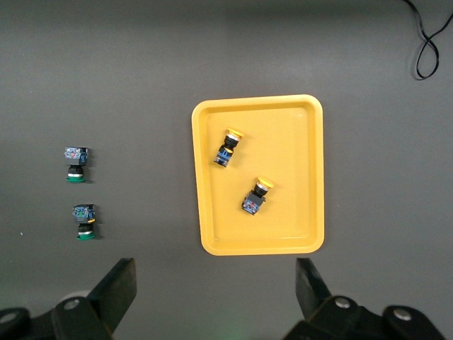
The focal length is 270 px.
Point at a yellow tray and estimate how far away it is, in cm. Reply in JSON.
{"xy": [279, 149], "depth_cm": 59.1}
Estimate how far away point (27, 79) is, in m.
0.611
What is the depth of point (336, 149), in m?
0.584
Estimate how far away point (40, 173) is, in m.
0.642
